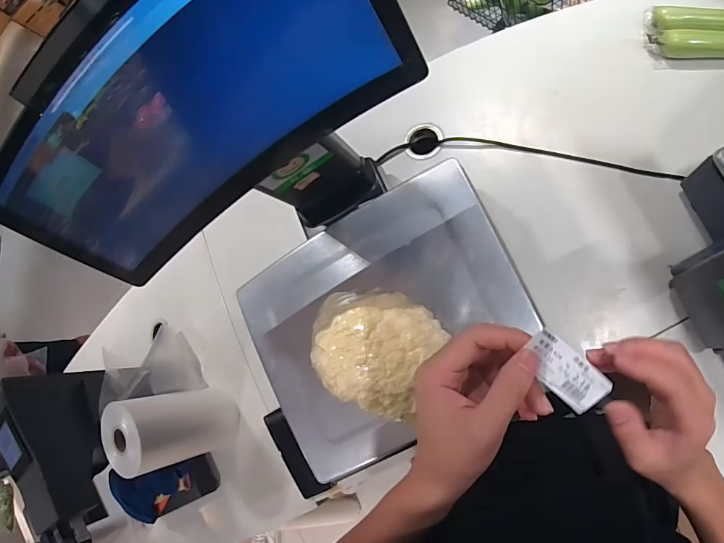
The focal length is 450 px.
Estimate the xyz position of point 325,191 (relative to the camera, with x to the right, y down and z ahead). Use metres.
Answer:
(-0.056, -0.115, 0.644)

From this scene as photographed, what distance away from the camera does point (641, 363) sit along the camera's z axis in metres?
0.23

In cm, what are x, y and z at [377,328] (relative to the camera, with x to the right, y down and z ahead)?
(1.6, 5.8, 46.1)

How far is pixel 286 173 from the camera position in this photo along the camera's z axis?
54.9cm

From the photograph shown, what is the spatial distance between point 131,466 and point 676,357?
2.181ft

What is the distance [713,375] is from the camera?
478mm

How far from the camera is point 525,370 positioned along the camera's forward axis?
0.25m

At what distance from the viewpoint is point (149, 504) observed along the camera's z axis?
0.69 m

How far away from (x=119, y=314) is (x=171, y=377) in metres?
0.24

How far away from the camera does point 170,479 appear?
700mm

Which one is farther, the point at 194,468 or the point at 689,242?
the point at 194,468

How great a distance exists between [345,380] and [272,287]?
0.22m

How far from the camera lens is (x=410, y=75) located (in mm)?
372

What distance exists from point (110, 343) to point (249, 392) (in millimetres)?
365

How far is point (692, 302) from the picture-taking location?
484 millimetres

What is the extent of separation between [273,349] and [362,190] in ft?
0.84

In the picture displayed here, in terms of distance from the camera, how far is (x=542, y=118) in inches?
25.41

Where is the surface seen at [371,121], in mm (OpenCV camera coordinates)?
(2, -256, 741)

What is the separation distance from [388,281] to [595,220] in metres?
0.32
